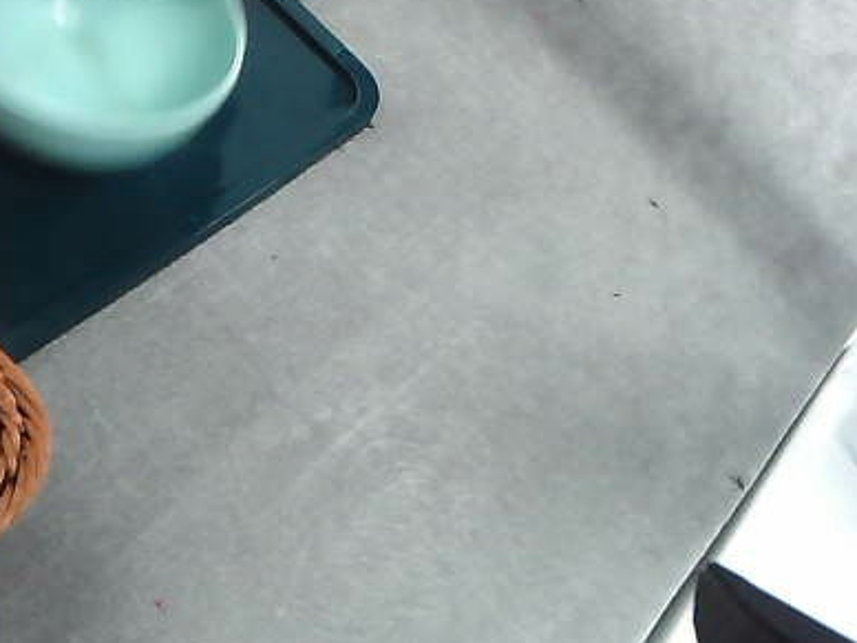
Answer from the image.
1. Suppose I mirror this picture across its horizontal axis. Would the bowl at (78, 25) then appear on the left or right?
left
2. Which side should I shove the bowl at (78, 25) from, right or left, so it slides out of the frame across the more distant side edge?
left
